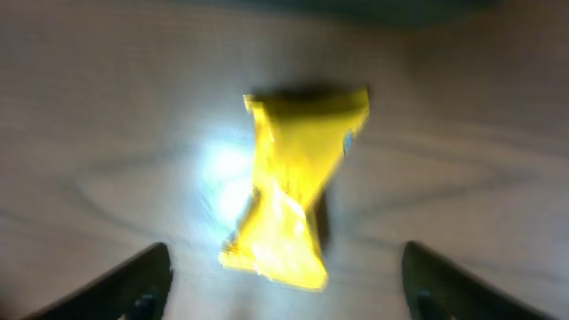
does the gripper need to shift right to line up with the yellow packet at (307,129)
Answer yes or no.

Yes

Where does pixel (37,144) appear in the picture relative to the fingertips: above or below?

Above

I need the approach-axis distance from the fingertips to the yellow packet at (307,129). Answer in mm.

59 millimeters

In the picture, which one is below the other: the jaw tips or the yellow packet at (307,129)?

The jaw tips

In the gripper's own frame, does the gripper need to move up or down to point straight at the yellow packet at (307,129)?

Up

